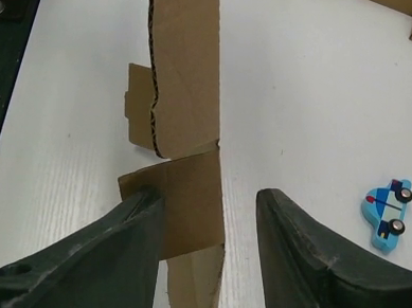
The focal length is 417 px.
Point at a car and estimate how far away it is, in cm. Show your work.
Position in the image: (388, 211)
Opposite edges: (361, 208), (403, 218)
Span in the image = sqrt((403 - 361)^2 + (218 - 208)^2) = 43 px
True span: about 4.1 cm
Depth = focal length * true span / span in the image = 417 * 4.1 / 43 = 39.8 cm
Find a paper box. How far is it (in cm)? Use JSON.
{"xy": [186, 22], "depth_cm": 12.2}
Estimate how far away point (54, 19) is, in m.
0.526
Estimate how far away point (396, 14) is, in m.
0.600
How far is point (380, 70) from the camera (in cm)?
53.9
